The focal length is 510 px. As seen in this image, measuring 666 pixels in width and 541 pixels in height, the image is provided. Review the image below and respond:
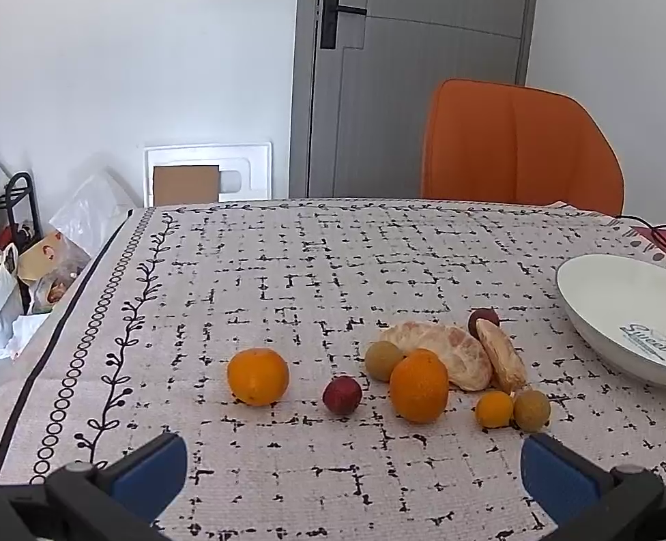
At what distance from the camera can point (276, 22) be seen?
1.608 metres

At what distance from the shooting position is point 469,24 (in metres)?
1.689

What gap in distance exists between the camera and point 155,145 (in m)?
1.732

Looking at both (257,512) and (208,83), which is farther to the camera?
(208,83)

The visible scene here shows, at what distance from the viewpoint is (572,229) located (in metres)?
0.613

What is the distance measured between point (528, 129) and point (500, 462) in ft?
2.807

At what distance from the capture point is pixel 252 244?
1.714ft

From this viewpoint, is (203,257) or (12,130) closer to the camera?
(203,257)

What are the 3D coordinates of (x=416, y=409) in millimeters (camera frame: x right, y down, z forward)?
(49, 82, 290)

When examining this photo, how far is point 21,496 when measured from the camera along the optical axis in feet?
0.253

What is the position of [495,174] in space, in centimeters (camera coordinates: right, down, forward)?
(31.4, -19.2, 94.5)

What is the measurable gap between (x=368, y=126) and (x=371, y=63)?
238mm

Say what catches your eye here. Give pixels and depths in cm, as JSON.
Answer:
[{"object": "tablecloth", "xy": [294, 517], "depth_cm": 23.4}]

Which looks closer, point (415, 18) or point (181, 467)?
point (181, 467)

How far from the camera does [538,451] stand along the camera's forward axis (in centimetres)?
11.6

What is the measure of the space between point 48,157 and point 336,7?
3.856ft

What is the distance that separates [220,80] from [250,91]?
11.2 centimetres

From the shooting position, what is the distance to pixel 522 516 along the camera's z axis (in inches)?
9.25
